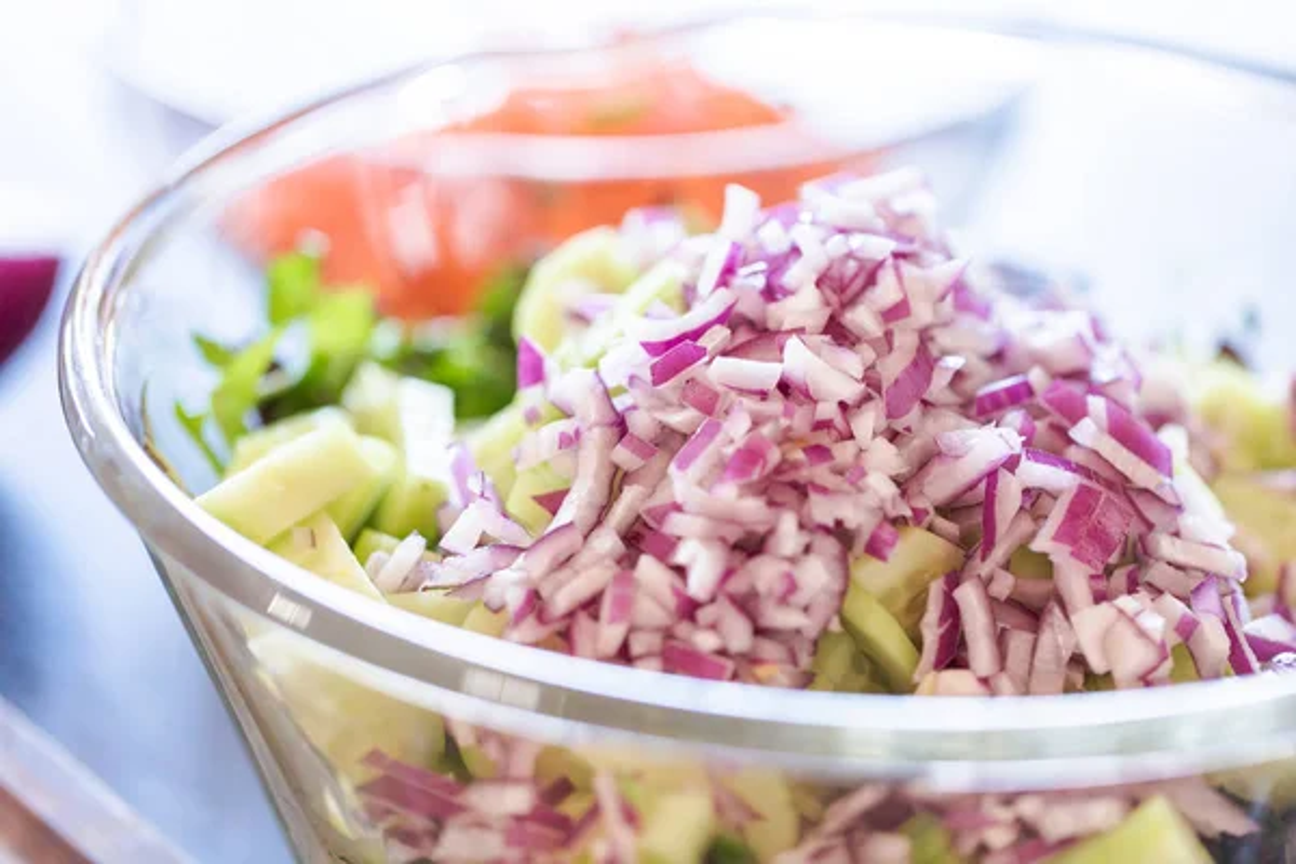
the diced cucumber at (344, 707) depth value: 8.8 in.
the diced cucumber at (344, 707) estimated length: 0.9 in.
